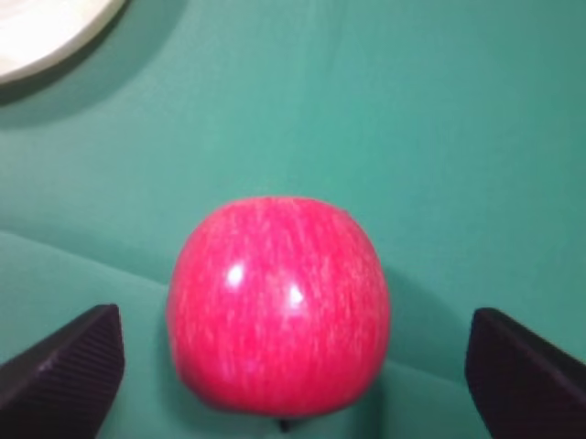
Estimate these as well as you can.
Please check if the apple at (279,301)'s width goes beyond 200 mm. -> No.
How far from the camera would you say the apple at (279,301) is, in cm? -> Roughly 12.2 cm.
